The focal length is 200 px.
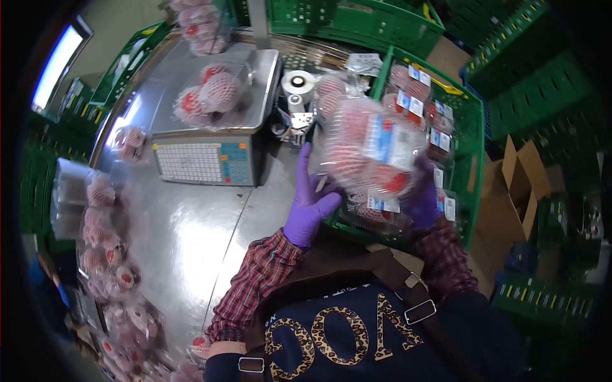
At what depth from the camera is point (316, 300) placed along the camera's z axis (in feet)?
0.753

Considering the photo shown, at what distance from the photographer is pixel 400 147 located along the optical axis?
0.254 metres

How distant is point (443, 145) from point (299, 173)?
55.1 cm

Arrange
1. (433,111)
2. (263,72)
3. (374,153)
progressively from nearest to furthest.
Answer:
(374,153) → (263,72) → (433,111)

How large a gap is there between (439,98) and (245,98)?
67.4 centimetres

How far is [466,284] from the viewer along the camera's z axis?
0.798 feet

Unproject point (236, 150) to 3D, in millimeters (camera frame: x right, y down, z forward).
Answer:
(-195, -105, 426)

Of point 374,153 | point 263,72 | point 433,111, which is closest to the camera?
point 374,153

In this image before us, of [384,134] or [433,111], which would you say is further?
[433,111]

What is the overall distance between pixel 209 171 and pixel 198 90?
0.226m

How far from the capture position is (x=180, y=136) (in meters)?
0.384

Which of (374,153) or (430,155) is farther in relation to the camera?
(430,155)

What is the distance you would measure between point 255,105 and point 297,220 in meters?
0.289

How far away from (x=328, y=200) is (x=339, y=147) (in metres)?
0.083

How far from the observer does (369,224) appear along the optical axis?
476 millimetres

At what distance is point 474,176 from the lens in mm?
460

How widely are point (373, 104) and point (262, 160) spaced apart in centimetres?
36.5

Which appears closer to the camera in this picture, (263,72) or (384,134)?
(384,134)

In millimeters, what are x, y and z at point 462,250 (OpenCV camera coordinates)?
(280, 110, 295)

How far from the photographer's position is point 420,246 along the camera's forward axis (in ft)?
1.006

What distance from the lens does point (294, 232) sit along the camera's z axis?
26.5cm

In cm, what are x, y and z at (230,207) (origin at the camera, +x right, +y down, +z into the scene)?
(-25.2, 3.5, 51.6)

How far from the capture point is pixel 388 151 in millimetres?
250
